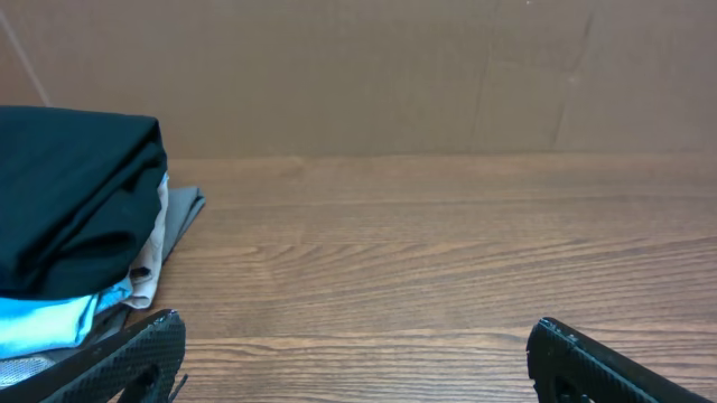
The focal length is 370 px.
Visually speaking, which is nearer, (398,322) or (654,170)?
(398,322)

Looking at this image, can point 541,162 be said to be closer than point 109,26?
No

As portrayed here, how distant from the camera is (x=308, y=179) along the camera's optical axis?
542 mm

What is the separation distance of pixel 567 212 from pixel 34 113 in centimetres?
59.1

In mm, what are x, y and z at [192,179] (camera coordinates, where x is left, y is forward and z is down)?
(251, 542, -34)

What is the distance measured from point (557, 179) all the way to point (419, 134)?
0.728ft

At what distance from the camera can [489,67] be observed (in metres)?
0.554

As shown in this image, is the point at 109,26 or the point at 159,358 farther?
the point at 109,26

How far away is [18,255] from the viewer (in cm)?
24.2

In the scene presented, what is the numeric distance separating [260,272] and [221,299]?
4.6cm

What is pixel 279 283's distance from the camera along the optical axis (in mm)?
351

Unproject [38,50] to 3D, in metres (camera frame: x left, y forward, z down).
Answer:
(0.457, 0.513, -0.216)

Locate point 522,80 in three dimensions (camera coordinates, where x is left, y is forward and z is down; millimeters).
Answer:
(-254, 566, -192)

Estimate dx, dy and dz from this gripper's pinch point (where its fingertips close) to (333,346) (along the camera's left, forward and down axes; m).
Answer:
(0.021, 0.194, 0.081)

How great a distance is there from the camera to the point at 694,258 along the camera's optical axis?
1.262 feet

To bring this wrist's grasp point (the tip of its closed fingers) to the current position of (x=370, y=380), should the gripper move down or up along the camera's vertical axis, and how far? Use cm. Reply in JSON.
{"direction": "down", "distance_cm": 9.6}

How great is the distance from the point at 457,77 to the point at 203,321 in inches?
18.91

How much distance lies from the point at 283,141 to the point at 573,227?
0.439 m

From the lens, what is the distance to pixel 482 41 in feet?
1.749

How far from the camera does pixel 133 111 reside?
567mm

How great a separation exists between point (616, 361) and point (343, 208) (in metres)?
0.411

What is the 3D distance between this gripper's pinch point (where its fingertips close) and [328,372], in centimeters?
19.9

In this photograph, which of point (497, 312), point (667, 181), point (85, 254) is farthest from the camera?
point (667, 181)

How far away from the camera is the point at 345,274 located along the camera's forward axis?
363 millimetres

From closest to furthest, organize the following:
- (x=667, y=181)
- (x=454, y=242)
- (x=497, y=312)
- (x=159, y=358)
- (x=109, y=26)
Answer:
(x=159, y=358) → (x=497, y=312) → (x=454, y=242) → (x=109, y=26) → (x=667, y=181)

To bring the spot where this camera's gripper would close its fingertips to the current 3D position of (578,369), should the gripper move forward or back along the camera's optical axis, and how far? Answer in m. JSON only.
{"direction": "back", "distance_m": 0.020}

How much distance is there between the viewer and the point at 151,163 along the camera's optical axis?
1.161 feet
